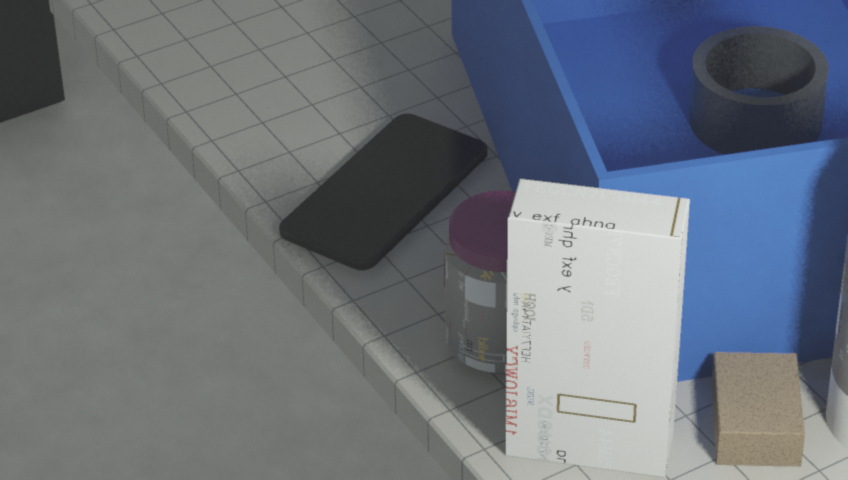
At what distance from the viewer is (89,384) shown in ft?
8.451

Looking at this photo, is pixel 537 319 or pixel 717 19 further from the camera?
pixel 717 19

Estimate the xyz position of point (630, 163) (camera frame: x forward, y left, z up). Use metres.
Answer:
(1.703, -0.143, 0.053)

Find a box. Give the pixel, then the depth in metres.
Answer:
(594, 325), 1.408 metres

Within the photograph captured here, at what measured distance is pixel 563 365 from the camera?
143.3 cm

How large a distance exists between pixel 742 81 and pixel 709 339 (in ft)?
0.998

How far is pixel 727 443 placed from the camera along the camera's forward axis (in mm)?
1468

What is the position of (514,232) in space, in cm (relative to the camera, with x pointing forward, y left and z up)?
(137.7, -5.0, 0.4)

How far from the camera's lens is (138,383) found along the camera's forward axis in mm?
2576

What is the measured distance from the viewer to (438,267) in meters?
1.626

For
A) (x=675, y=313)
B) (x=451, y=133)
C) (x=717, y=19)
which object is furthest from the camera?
(x=717, y=19)

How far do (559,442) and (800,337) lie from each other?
0.176m

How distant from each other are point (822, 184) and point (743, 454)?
168 millimetres

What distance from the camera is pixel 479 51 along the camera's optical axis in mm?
1731

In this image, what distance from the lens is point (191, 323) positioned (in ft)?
8.686

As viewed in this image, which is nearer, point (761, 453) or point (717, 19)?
point (761, 453)

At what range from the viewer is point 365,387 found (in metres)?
2.566

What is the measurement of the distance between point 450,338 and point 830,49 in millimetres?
430
